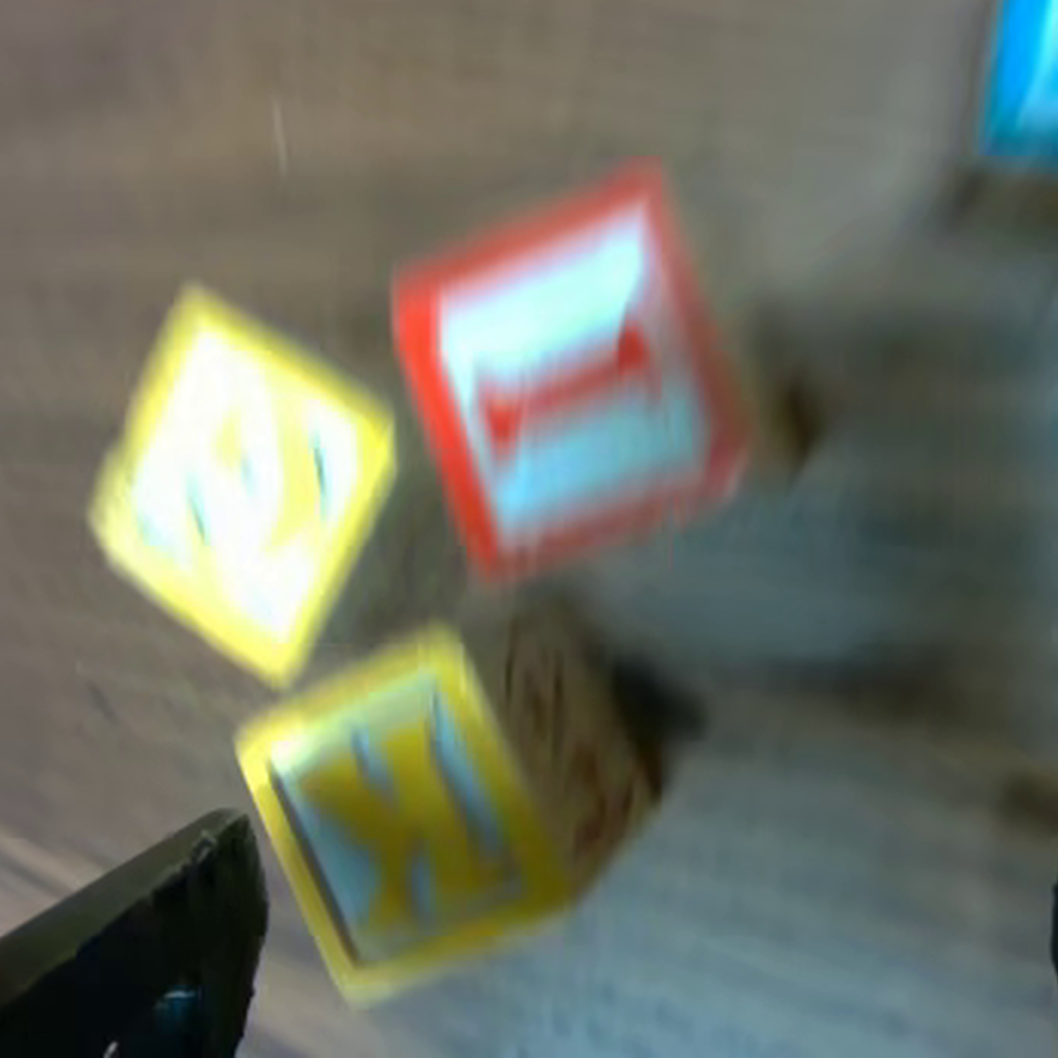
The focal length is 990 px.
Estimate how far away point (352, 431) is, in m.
0.10
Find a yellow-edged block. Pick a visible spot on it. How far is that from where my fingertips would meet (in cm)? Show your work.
Where the fingertips would meet: at (651, 867), depth ≈ 9.5 cm
Yellow-edged block: at (251, 464), depth ≈ 10.5 cm
Forward = object depth − fingertip depth = 10.5 − 9.5 = 1.0 cm
Right of the fingertips ≈ -4.3 cm
Down from the fingertips ≈ -3.9 cm
Straight-line distance = √(forward² + right² + down²) = √(1.0² + (-4.3)² + (-3.9)²) = 5.9 cm
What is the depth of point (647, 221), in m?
0.09
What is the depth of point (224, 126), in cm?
14.0
